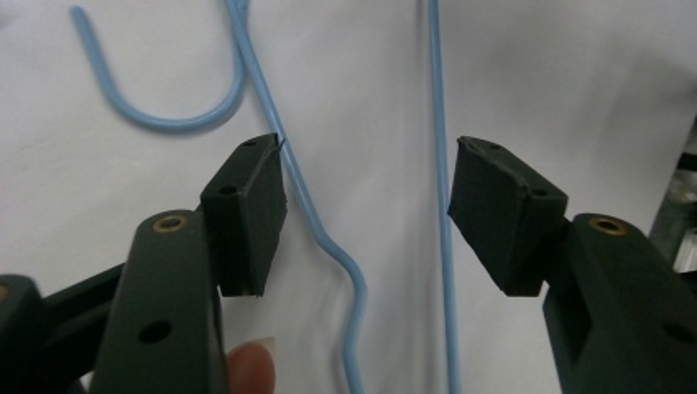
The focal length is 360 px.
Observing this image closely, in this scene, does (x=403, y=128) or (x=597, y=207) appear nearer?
(x=403, y=128)

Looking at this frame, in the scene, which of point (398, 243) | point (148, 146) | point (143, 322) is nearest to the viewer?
point (143, 322)

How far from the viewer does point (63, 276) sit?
0.11m

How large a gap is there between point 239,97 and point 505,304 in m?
0.14

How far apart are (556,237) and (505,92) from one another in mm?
125

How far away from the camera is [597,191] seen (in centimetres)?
18.7

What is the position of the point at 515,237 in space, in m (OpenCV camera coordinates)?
(0.038, 0.009, 0.081)

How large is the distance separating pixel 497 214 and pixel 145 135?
0.386 ft

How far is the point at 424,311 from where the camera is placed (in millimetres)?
143

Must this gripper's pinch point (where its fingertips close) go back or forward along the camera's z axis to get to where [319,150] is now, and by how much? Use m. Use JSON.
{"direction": "forward", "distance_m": 0.037}

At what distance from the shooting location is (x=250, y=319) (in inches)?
4.82

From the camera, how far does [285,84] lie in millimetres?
146

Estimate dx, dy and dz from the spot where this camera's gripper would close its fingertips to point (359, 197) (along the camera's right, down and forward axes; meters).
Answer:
(0.000, 0.005, 0.037)

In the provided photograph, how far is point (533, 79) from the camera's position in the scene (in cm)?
19.1

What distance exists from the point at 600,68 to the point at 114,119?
0.25m

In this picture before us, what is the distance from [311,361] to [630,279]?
99 mm

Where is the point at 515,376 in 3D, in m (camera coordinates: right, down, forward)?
(0.070, 0.075, 0.148)

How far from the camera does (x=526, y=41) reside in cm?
19.6

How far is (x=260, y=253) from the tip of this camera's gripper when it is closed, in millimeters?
39

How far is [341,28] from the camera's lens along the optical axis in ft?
0.53

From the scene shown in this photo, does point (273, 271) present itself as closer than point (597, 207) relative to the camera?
Yes

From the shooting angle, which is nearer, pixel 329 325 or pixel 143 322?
pixel 143 322

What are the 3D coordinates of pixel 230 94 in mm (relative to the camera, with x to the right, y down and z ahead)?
(-46, -40, 138)

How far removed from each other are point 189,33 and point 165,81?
23 millimetres

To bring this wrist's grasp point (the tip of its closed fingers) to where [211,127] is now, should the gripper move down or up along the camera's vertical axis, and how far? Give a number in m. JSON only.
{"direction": "up", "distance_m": 0.022}

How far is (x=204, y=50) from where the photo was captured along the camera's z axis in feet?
0.46

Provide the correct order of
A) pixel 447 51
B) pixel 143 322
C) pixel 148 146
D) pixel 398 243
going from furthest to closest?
pixel 447 51, pixel 398 243, pixel 148 146, pixel 143 322
